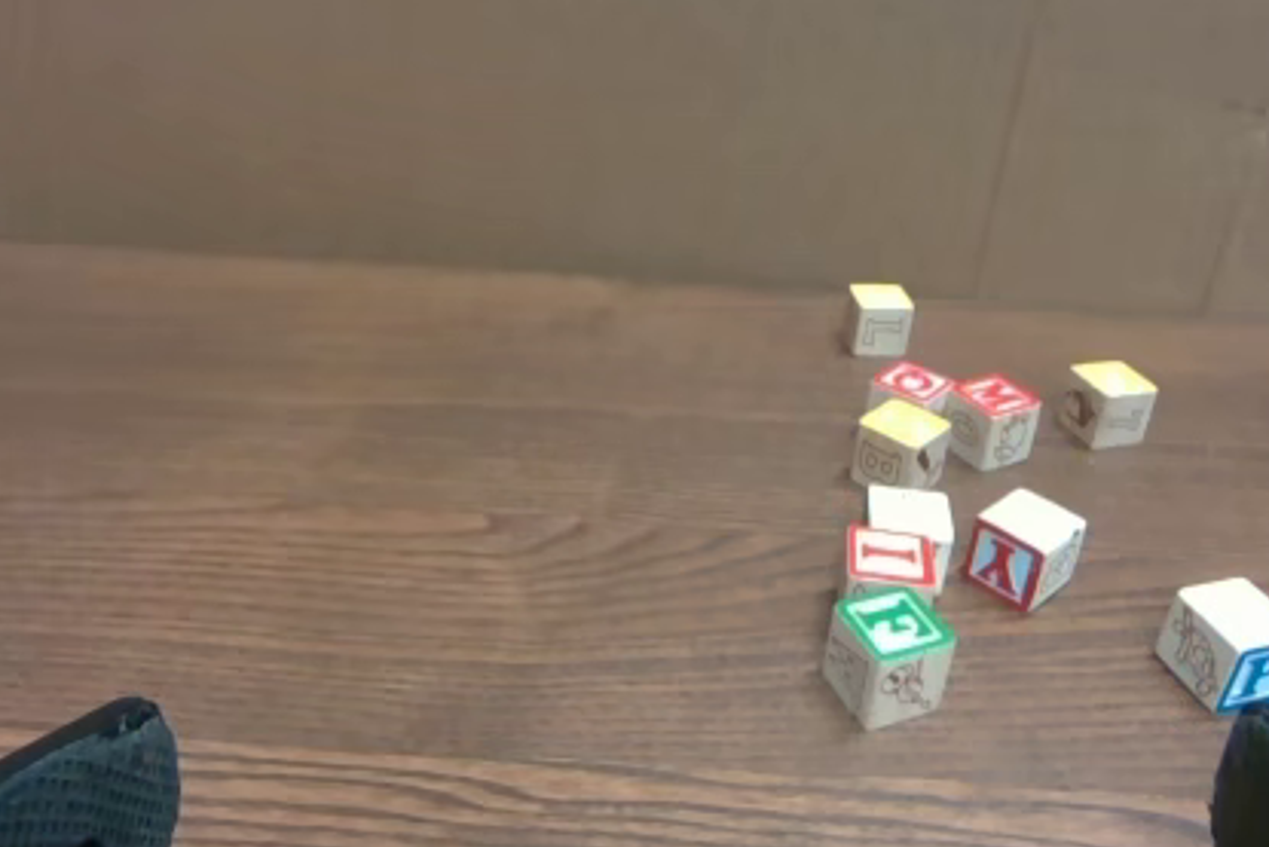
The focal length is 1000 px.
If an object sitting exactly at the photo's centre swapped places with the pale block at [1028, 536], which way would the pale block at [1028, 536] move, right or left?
Left.
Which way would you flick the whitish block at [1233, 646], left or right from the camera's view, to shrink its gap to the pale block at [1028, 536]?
Left.
